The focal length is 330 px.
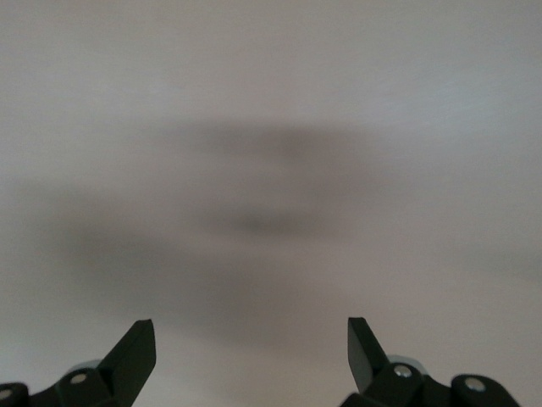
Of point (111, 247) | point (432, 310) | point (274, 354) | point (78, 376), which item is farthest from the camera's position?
point (111, 247)

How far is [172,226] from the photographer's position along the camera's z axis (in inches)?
16.01

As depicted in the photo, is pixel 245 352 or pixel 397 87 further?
pixel 245 352

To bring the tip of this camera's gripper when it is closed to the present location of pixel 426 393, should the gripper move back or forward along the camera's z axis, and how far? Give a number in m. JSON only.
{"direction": "back", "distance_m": 0.066}

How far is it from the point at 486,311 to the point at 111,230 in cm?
45.0

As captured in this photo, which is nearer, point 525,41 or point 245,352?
point 525,41

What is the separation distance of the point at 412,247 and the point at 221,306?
0.783 ft

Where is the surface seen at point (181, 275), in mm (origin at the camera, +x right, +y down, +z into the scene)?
(-117, 91, 419)

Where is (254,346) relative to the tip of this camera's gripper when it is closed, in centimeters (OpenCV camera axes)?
(-1.3, 12.0, 25.1)

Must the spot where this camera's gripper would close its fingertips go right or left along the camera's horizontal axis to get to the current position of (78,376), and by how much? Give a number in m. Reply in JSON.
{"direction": "left", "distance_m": 0.051}

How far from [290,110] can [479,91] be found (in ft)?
0.570

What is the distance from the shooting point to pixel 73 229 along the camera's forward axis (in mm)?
449

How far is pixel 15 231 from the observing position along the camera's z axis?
0.478m

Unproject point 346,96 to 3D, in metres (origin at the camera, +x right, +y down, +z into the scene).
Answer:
(0.072, -0.106, 0.320)

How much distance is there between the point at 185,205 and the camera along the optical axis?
395 millimetres

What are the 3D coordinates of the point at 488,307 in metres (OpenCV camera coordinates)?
(0.219, 0.104, 0.330)

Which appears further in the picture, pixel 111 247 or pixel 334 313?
pixel 111 247

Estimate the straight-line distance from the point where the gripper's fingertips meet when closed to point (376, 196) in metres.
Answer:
0.218

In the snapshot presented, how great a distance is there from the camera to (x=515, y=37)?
0.898 ft

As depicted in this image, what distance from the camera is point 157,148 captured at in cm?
38.8

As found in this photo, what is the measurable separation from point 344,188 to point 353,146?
0.145 ft

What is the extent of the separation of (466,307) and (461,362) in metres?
0.066

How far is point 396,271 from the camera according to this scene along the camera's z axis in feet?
1.136

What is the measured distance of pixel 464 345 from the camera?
34.5 centimetres

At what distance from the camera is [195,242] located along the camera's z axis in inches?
15.87

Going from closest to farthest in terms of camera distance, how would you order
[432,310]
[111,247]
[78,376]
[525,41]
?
[78,376]
[525,41]
[432,310]
[111,247]

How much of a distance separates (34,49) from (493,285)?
0.589 m
